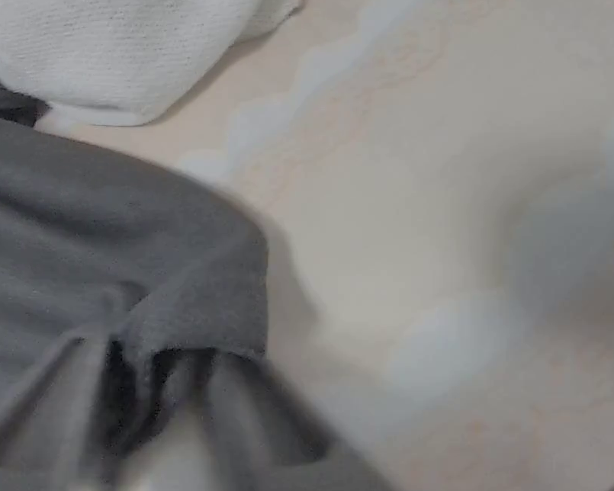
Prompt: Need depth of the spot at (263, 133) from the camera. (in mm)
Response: 104 mm, roughly.

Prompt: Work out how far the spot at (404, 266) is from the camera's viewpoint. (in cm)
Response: Roughly 7.9 cm from the viewpoint.

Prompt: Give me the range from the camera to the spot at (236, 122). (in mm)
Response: The depth is 109 mm.

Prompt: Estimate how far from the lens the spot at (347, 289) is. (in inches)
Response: Looks like 3.2 in.

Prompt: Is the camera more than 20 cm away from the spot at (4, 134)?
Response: no

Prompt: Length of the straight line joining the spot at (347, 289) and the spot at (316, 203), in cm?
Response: I get 2.1 cm.

